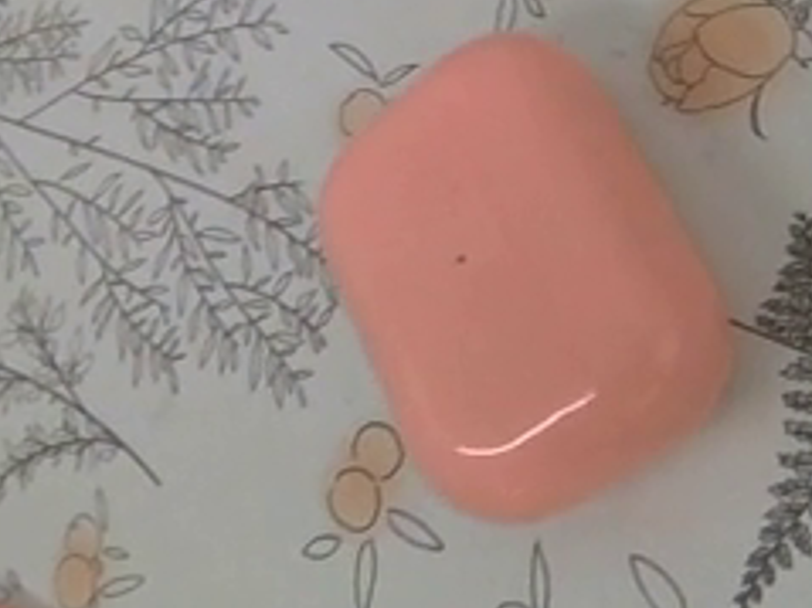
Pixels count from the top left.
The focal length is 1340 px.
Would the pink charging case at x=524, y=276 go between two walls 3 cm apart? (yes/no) No
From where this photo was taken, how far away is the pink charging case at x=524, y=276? About 159 mm
